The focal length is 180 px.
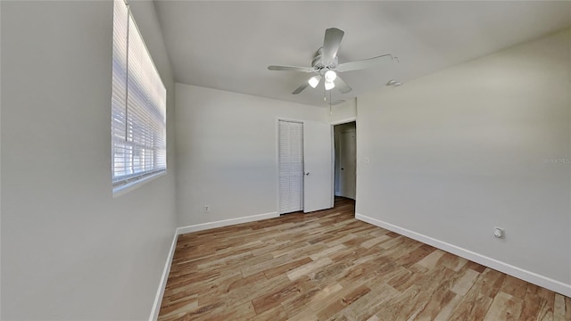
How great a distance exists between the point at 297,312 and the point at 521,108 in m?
2.85

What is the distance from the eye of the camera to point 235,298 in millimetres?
1538

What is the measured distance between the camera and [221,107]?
3.01m

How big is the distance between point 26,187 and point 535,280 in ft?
11.1

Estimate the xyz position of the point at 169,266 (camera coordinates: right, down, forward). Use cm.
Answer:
(-123, 112, 190)

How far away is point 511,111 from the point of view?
1.83m

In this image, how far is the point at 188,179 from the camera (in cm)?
280

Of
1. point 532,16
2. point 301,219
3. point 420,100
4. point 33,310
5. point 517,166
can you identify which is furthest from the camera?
point 301,219

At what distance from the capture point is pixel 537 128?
5.58 ft

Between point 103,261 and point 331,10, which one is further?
point 331,10

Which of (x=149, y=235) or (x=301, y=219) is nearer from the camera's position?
(x=149, y=235)

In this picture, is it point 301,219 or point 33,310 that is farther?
point 301,219

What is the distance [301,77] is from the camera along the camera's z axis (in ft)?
8.17

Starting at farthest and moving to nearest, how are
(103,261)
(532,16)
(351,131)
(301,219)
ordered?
(351,131) > (301,219) > (532,16) > (103,261)

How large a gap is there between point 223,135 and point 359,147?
2.48m

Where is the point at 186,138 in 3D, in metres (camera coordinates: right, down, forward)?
(-1.54, -0.34, 2.78)

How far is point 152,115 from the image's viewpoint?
1428mm

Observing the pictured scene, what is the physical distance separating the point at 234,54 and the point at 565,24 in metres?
2.98

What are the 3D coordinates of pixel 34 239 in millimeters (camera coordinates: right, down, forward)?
(-524, 165, 373)

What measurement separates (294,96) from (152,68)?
91.5 inches

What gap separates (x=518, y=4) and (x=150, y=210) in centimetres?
309

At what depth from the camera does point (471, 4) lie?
1343 mm

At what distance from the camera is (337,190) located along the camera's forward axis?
545cm
